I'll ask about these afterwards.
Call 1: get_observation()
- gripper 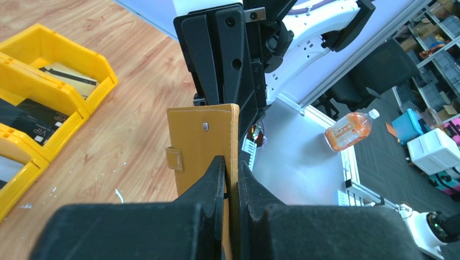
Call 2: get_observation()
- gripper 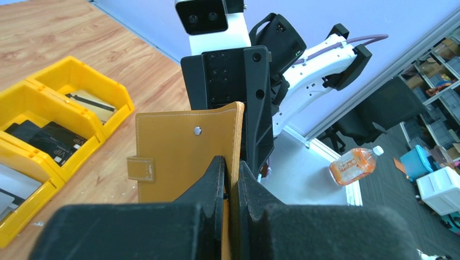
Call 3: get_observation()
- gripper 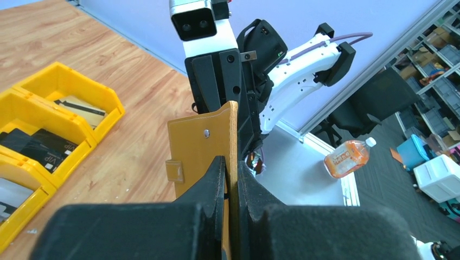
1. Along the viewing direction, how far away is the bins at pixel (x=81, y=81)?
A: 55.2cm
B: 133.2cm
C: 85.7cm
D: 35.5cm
A
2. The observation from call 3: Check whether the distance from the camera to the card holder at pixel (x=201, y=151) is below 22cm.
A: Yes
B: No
A
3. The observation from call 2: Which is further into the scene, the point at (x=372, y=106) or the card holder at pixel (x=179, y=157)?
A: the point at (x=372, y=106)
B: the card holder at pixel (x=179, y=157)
A
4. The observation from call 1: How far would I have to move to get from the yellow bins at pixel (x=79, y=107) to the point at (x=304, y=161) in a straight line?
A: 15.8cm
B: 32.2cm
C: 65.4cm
C
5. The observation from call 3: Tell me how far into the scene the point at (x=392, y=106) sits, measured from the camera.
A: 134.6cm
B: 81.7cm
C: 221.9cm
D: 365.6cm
C
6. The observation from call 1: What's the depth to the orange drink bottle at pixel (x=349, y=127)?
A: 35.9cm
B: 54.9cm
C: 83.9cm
C
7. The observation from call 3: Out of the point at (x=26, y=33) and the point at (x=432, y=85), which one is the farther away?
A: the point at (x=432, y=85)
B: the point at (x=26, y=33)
A
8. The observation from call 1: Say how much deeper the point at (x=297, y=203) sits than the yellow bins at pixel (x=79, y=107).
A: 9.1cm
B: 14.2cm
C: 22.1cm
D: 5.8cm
C
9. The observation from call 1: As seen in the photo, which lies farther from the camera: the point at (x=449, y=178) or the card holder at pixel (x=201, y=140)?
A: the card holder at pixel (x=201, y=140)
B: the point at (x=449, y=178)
B
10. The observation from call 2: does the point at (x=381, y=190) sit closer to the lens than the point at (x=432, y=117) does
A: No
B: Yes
B
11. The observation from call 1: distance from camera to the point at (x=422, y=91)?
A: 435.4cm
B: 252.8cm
A
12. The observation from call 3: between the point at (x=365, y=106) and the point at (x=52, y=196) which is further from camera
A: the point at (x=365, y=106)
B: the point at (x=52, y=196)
A
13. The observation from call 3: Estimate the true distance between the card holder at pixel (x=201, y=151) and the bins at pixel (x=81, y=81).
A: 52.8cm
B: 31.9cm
A
